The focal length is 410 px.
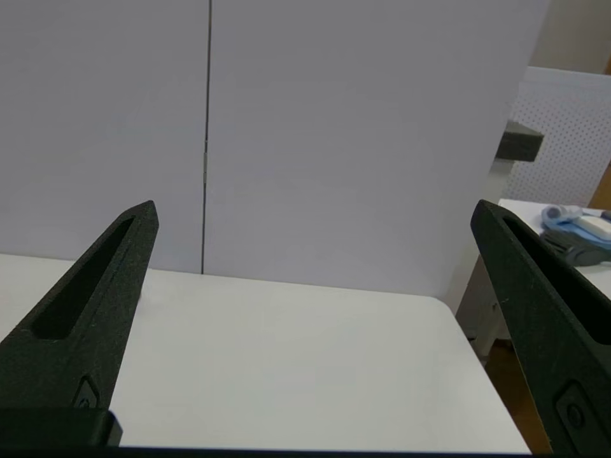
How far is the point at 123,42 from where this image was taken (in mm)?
501

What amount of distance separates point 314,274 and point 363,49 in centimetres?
34.1

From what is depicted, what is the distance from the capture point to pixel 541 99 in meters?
1.327

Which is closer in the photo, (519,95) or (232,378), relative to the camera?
(232,378)

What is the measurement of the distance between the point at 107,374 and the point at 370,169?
540 mm

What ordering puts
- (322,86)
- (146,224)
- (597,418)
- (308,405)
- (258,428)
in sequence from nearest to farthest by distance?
1. (597,418)
2. (146,224)
3. (258,428)
4. (308,405)
5. (322,86)

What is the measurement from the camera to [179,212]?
61.5 centimetres

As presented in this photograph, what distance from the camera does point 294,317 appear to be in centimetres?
60.0

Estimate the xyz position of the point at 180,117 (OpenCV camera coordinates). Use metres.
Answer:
(-0.170, -0.151, 0.548)

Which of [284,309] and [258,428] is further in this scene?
[284,309]

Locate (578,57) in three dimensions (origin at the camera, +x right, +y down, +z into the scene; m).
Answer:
(1.750, -1.103, 2.765)

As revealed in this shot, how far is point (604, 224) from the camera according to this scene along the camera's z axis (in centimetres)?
103.9

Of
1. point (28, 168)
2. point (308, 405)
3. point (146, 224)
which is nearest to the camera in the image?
point (146, 224)

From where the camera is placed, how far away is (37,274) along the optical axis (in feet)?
1.966

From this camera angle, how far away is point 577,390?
0.076m

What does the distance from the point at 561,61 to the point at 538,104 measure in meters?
1.847

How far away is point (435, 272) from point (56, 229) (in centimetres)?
60.6

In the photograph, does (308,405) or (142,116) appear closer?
(308,405)

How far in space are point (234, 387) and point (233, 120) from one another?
34.0cm

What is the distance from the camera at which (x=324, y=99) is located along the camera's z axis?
1.783 feet

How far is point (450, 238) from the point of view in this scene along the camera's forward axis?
65.1cm

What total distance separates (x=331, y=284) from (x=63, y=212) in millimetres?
437

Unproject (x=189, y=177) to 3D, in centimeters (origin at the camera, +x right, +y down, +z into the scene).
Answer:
(-16.8, -7.5, 59.0)
